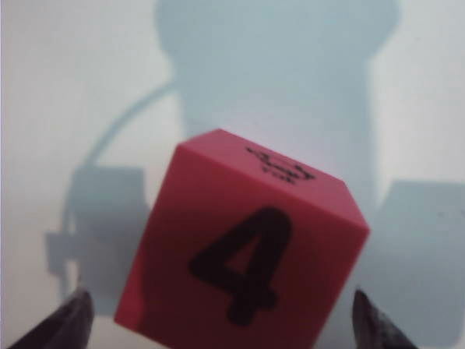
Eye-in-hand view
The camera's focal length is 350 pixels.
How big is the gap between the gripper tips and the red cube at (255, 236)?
Estimated at 0.02m.

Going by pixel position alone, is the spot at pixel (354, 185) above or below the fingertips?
In the camera image, the spot at pixel (354, 185) is above the fingertips.

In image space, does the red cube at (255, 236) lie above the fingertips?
Yes.

